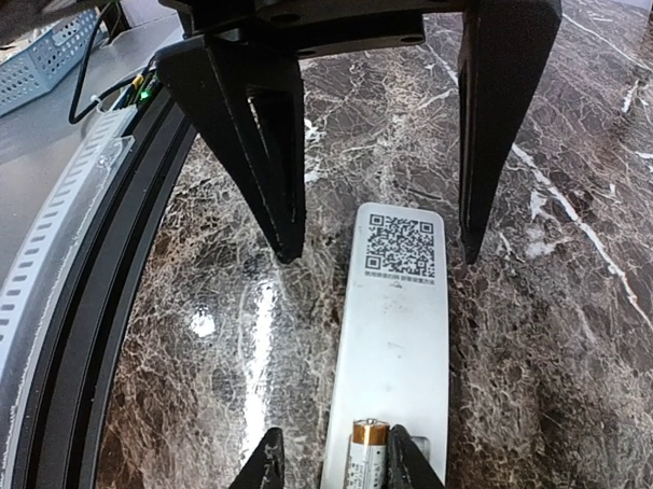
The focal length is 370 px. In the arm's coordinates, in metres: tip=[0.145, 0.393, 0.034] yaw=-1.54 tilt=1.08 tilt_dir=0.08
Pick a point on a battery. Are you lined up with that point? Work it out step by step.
Battery: pixel (364, 474)
Spot straight below the gripper: (337, 444)
Error right in the image: about 0.008 m
Error up in the image: about -0.009 m
Image right, in the arm's axes = (cos(yaw), sin(yaw)) = (cos(-1.54), sin(-1.54)) = (0.031, -1.000)
Image up, in the arm's axes = (-sin(yaw), cos(yaw)) = (1.000, 0.031)
Move = error right * image right + error up * image up = 0.008 * (0.031, -1.000) + (-0.009) * (1.000, 0.031) = (-0.009, -0.008) m
Goal = tip + move = (0.145, 0.393) + (-0.009, -0.008) = (0.136, 0.385) m
Length of the move = sqrt((-0.009)^2 + (-0.008)^2) = 0.012 m
Lined up (within 0.02 m)? 0.012 < 0.02, so yes
